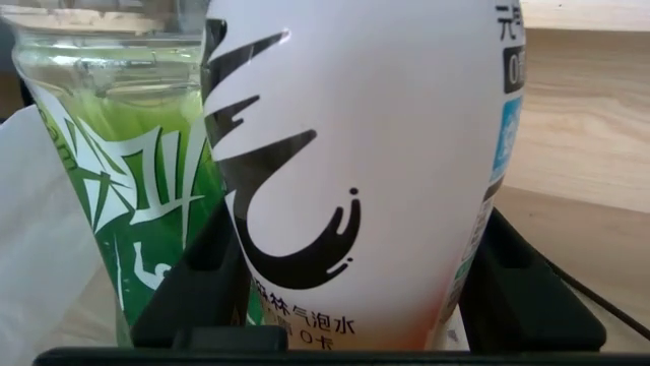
From where the picture was taken, the surface at column 288, row 265 is about 7.3 cm away.
Measured point to point, the surface at column 462, row 244 and the surface at column 288, row 265 are 3.8 cm apart.
Looking through the camera, the surface at column 160, row 183 is about 9.5 cm away.
The surface at column 435, row 216 sits 6.5 cm from the camera.
The surface at column 565, row 347 sits 6.3 cm from the camera.
The camera sees the surface at column 530, row 141 at a depth of 31.0 cm.
